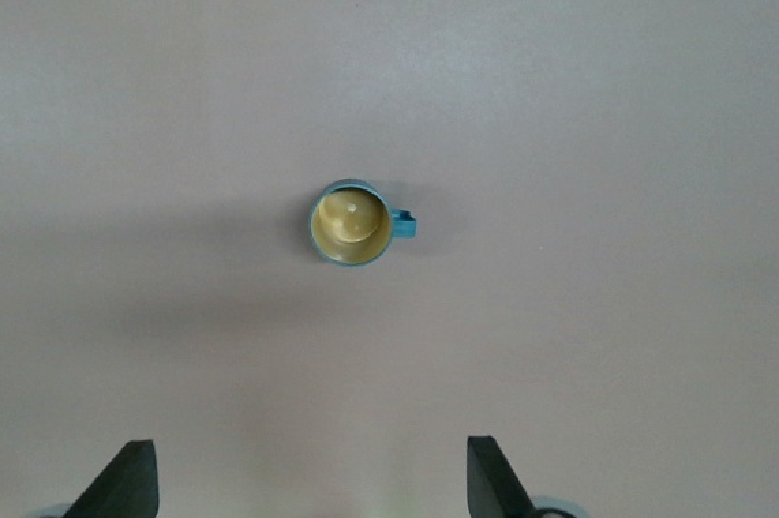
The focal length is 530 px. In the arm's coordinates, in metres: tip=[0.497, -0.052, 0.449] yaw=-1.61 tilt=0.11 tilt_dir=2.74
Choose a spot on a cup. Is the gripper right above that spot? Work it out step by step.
Cup: at (354, 225)
Where the gripper would land: (348, 223)
Error right in the picture ≈ 0.005 m
Error up in the picture ≈ -0.003 m
Picture right, in the arm's axes = (cos(yaw), sin(yaw)) = (cos(-1.61), sin(-1.61)) = (-0.039, -0.999)
Picture up, in the arm's axes = (-sin(yaw), cos(yaw)) = (0.999, -0.039)
Move = error right × picture right + error up × picture up = 0.005 × (-0.039, -0.999) + (-0.003) × (0.999, -0.039) = (-0.003, -0.005) m
Target = tip + move = (0.497, -0.052) + (-0.003, -0.005) = (0.494, -0.057) m
Distance to move = √((-0.003)² + (-0.005)²) = 0.006 m
Lined up (within 0.02 m)? 0.006 < 0.02, so yes
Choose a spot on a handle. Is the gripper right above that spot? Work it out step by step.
Handle: at (403, 220)
Where the gripper would land: (348, 223)
Error right in the picture ≈ 0.059 m
Error up in the picture ≈ 0.007 m
Picture right, in the arm's axes = (cos(yaw), sin(yaw)) = (cos(-1.61), sin(-1.61)) = (-0.039, -0.999)
Picture up, in the arm's axes = (-sin(yaw), cos(yaw)) = (0.999, -0.039)
Move = error right × picture right + error up × picture up = 0.059 × (-0.039, -0.999) + 0.007 × (0.999, -0.039) = (0.005, -0.059) m
Target = tip + move = (0.497, -0.052) + (0.005, -0.059) = (0.502, -0.111) m
Distance to move = √(0.005² + (-0.059)²) = 0.059 m
Lined up (within 0.02 m)? 0.059 ≥ 0.02, so no
